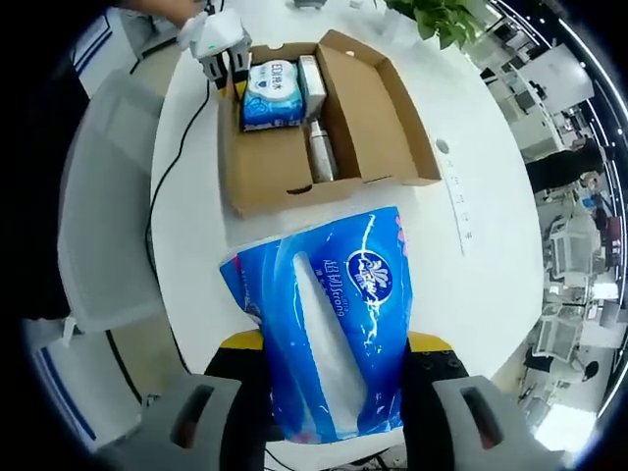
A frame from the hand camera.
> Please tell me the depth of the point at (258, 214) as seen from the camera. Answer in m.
0.284 m
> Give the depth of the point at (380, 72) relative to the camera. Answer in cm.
31.7 cm
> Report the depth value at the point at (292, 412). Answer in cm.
7.4 cm
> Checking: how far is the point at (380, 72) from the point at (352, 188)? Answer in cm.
30.2 cm
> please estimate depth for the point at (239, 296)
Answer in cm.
8.6 cm
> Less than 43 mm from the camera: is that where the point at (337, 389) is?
no
